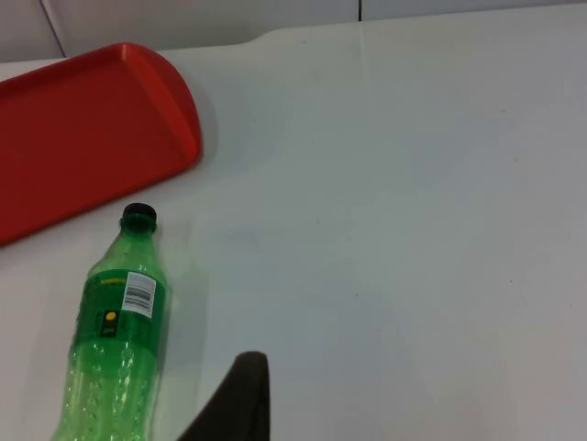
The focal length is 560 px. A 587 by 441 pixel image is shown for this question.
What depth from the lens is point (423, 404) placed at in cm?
40.0

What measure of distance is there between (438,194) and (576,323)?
0.16m

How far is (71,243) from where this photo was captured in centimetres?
52.1

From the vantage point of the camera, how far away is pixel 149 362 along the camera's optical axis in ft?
1.31

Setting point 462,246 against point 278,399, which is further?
point 462,246

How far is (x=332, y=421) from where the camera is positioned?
39.8 centimetres

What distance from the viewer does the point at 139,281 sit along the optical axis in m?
0.42

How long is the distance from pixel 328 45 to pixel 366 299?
376 millimetres

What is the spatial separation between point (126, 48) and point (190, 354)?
0.43m

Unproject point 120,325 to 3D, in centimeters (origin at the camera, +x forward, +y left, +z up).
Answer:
(39.4, 12.0, -6.2)

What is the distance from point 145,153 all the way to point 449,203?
314 mm

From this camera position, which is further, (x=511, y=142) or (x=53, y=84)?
(x=53, y=84)

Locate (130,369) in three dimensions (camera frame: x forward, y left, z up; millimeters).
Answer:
(384, 110, -91)

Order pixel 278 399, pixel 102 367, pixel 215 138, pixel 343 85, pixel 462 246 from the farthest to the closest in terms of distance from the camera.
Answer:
pixel 343 85
pixel 215 138
pixel 462 246
pixel 278 399
pixel 102 367

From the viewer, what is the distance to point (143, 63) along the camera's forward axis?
66.6 cm

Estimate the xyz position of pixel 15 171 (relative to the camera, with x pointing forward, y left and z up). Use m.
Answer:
(0.588, 0.289, 0.068)

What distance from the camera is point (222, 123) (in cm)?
61.8

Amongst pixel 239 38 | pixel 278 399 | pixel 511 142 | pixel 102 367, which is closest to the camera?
pixel 102 367

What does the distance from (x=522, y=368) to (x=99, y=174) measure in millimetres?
430

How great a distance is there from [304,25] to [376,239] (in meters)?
0.37

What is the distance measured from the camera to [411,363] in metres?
0.42

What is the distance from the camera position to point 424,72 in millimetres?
650

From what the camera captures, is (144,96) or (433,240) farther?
(144,96)
